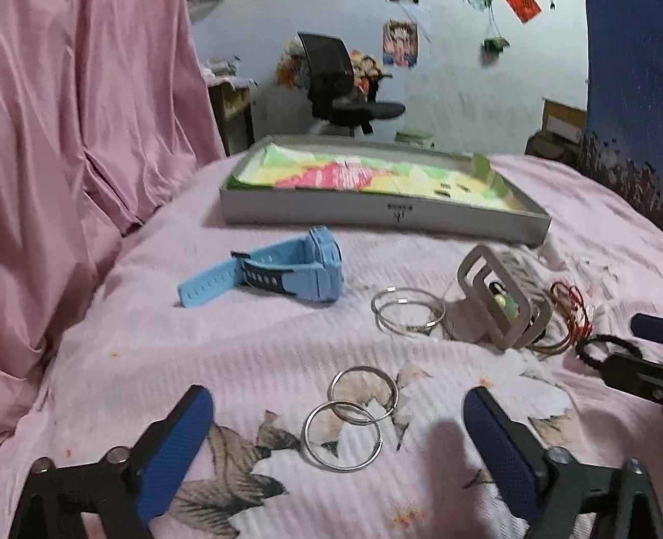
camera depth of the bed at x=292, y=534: 79 millimetres.
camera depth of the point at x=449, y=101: 2022 millimetres.
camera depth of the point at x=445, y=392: 124 millimetres.
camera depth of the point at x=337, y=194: 270 millimetres.
